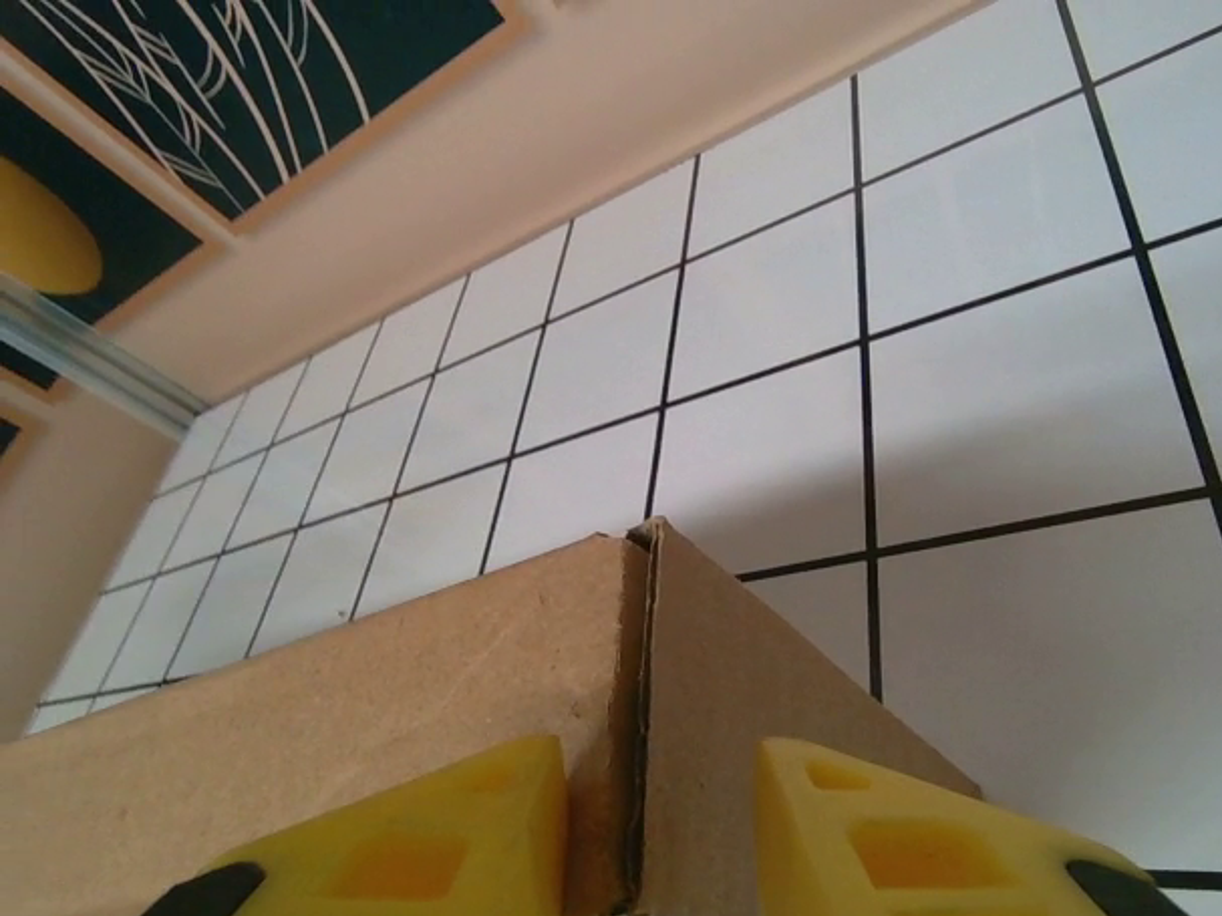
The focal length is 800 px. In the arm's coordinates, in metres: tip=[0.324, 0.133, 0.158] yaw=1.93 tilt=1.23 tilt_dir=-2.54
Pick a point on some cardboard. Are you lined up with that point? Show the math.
Cardboard: pixel (629, 649)
Where the gripper would land if lowered straight down: (661, 785)
Error right in the picture: about -0.003 m
Error up in the picture: about 0.018 m
Picture right, in the arm's axes = (cos(yaw), sin(yaw)) = (cos(1.93), sin(1.93)) = (-0.352, 0.936)
Picture up, in the arm's axes = (-sin(yaw), cos(yaw)) = (-0.936, -0.352)
Move = error right * picture right + error up * picture up = -0.003 * (-0.352, 0.936) + 0.018 * (-0.936, -0.352) = (-0.016, -0.009) m
Goal = tip + move = (0.324, 0.133) + (-0.016, -0.009) = (0.308, 0.124) m
Length of the move = sqrt((-0.016)^2 + (-0.009)^2) = 0.018 m
Lined up (within 0.02 m)? 0.018 < 0.02, so yes
